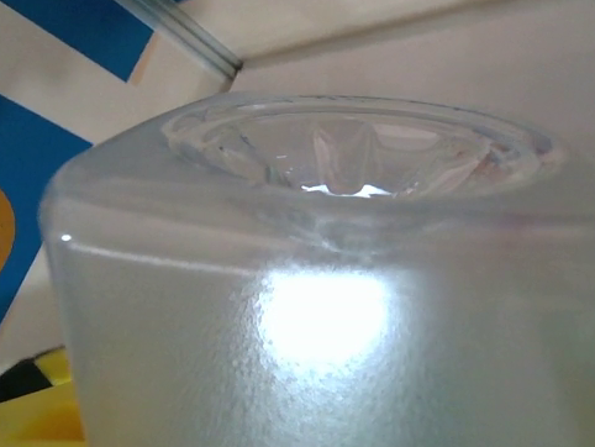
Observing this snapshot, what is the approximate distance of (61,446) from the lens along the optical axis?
0.063m

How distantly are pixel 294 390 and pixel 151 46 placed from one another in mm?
806

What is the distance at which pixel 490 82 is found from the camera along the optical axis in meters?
0.432

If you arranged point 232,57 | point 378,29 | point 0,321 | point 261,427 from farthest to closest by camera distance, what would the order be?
point 232,57, point 0,321, point 378,29, point 261,427

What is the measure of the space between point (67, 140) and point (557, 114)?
622 millimetres

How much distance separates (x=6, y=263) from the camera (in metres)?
0.657

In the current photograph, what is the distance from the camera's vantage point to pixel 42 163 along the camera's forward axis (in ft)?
2.208

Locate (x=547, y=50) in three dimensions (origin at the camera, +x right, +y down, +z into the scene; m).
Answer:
(0.217, -0.151, 0.404)

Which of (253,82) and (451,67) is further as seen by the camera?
(253,82)

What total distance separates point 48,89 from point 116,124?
0.337 ft

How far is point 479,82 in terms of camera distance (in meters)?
0.441

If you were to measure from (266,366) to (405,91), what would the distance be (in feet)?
1.633

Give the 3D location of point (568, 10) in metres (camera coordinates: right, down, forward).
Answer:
(0.238, -0.187, 0.405)

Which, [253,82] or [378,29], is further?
[253,82]

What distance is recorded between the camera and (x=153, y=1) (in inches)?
28.66

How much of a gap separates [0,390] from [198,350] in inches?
13.13

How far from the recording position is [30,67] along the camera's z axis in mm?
649

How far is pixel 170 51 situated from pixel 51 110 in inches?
8.36

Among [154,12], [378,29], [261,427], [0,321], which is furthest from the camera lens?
[154,12]

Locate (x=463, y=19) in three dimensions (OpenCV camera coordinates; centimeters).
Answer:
(17.5, -21.5, 49.3)

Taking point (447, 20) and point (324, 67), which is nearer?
point (447, 20)

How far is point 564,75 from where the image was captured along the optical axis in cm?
38.4

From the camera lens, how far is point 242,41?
76.9cm
